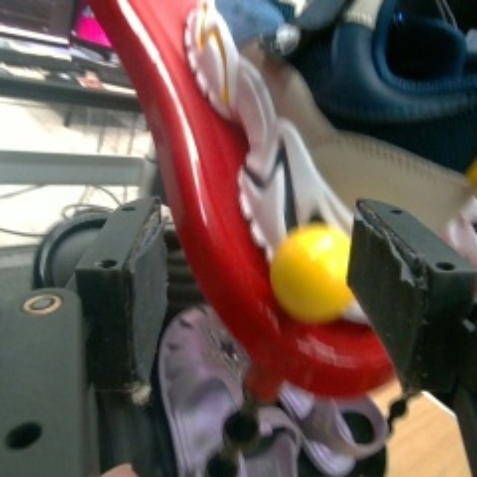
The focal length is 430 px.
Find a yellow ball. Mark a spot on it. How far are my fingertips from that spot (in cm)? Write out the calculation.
Where the fingertips would meet: at (249, 219), depth ≈ 10.8 cm
Yellow ball: at (311, 273), depth ≈ 14.0 cm
Forward = object depth - fingertip depth = 14.0 - 10.8 = 3.2 cm
Right of the fingertips ≈ 2.2 cm
Down from the fingertips ≈ 1.6 cm
Straight-line distance = √(forward² + right² + down²) = √(3.2² + 2.2² + 1.6²) = 4.2 cm
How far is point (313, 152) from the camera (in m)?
0.173
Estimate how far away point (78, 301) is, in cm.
7.4
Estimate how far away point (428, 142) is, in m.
0.162
